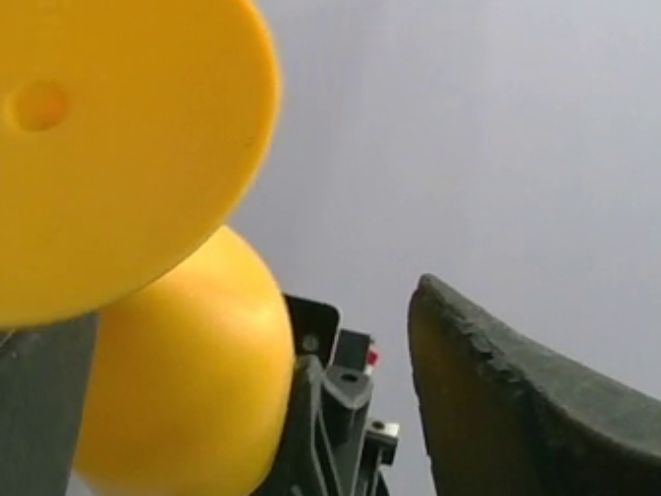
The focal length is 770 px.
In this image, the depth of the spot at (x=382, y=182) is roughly 72.0 cm.
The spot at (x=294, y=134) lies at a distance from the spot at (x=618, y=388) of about 63.9 cm.
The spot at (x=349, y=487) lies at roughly 28.9 cm from the camera.
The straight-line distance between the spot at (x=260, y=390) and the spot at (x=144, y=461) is 3.4 cm.
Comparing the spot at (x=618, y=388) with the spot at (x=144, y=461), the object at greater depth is the spot at (x=144, y=461).
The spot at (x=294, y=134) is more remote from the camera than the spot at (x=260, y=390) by 52.0 cm.
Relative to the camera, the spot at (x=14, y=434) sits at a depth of 10.2 cm.
